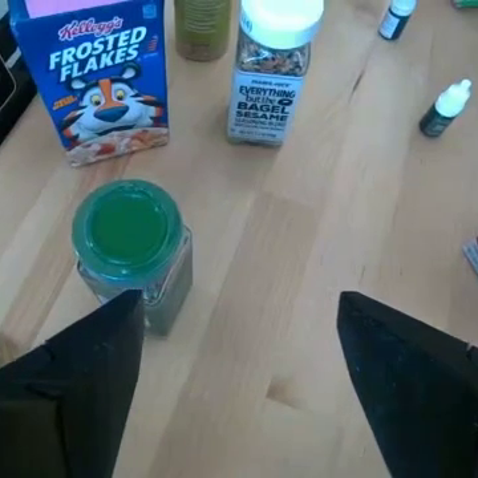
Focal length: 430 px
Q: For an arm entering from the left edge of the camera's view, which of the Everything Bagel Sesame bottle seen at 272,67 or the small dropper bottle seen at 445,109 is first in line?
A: the Everything Bagel Sesame bottle
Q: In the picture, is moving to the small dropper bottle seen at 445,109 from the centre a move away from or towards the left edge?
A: away from
